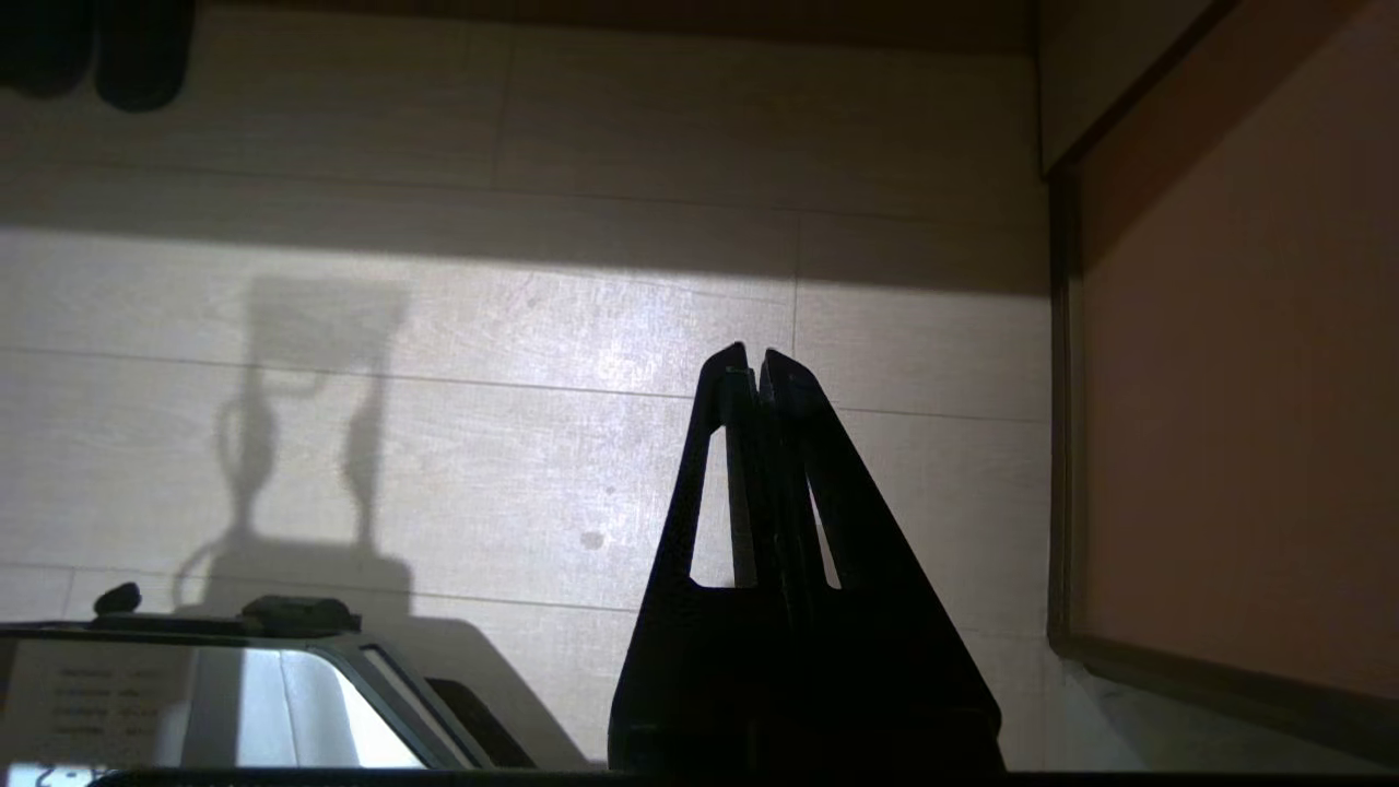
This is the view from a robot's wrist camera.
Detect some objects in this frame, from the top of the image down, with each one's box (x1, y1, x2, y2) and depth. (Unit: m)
1. black shoe: [95, 0, 195, 113], 0.725 m
2. brown wooden panel: [1074, 0, 1399, 700], 0.460 m

